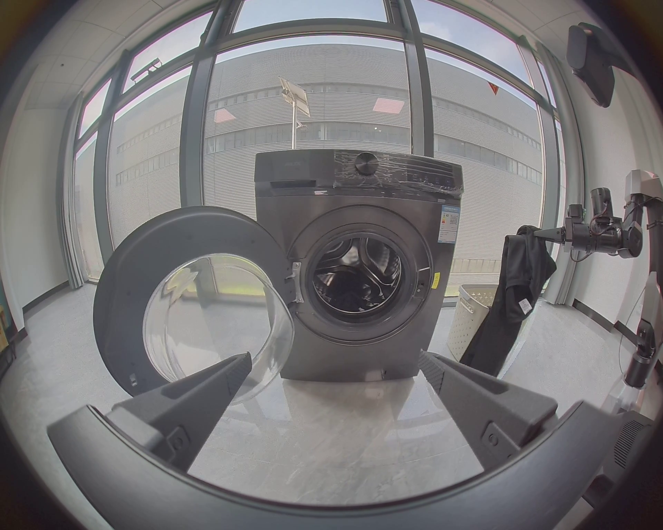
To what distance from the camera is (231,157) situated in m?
0.994

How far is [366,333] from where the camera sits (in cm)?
58.5

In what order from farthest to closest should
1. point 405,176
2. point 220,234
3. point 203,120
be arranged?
point 203,120 → point 405,176 → point 220,234

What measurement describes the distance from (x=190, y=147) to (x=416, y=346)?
167.0 centimetres

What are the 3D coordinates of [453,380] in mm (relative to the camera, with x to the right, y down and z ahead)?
(56, 53, 63)

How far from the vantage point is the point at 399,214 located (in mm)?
457

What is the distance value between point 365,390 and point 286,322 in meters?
0.530

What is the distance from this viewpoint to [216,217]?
280mm

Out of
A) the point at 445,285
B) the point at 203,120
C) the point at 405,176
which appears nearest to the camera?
the point at 405,176

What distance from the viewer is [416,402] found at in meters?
0.561

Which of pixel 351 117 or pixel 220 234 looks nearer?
pixel 220 234

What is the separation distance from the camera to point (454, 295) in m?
1.284

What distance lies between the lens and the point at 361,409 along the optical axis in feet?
1.822

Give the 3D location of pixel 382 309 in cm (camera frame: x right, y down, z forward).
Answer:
(17.8, 15.6, 60.6)

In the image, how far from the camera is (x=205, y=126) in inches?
35.90

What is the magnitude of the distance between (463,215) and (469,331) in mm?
824

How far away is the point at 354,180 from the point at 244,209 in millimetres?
937

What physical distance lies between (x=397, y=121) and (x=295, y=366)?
1.445 meters

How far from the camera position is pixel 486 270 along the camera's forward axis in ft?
3.957

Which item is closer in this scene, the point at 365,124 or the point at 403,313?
the point at 403,313

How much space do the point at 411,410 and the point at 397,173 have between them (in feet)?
2.665

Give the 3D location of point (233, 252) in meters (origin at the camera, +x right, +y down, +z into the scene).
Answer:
(-0.190, -0.024, 0.324)

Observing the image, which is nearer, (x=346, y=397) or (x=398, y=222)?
(x=398, y=222)
